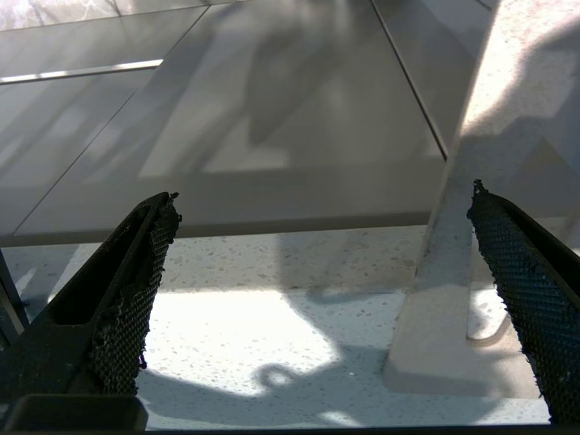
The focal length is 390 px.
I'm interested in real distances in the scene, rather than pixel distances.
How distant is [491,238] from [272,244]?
113 mm

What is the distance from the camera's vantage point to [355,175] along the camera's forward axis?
281mm

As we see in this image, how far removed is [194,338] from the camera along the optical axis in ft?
0.672

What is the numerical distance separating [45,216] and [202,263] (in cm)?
16.5

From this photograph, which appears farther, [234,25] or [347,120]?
[234,25]

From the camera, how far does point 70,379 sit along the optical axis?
2.55 inches

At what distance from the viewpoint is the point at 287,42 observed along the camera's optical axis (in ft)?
1.760

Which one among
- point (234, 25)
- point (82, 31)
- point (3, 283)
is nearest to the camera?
point (3, 283)

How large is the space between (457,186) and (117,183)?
0.859ft

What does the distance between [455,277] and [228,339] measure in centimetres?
11.7

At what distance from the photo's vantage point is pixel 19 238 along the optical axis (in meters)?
0.266

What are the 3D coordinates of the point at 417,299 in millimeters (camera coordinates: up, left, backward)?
(-38, -58, -177)

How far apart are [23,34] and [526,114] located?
3.532ft

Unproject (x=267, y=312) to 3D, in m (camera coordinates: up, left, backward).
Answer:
(-0.046, 0.011, -0.188)

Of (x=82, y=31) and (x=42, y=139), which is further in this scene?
(x=82, y=31)

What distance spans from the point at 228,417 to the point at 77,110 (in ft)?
1.242

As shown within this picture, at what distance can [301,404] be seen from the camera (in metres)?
0.250

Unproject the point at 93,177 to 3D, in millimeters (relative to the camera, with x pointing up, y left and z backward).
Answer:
(33, 163, -322)

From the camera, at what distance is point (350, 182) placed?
275 mm

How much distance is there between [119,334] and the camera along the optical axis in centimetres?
8.0

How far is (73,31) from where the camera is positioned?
0.827 metres

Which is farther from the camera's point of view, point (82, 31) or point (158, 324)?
point (82, 31)

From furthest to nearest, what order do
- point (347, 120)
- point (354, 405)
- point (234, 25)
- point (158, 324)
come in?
point (234, 25) > point (347, 120) > point (354, 405) > point (158, 324)
